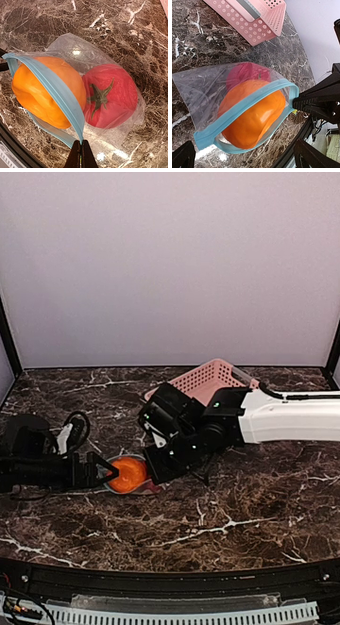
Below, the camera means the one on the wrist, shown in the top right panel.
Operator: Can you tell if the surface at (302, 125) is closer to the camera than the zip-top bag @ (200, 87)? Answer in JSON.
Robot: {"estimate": false}
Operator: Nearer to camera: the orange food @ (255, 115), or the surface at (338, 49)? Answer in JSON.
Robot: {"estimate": "orange food @ (255, 115)"}
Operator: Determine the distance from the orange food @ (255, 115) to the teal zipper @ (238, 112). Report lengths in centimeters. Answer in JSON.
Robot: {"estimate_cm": 2.2}
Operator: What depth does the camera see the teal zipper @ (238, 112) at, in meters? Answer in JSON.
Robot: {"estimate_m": 0.098}
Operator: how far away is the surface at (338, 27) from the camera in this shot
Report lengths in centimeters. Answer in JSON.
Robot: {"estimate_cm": 9.8}
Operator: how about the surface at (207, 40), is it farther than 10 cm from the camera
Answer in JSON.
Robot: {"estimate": true}
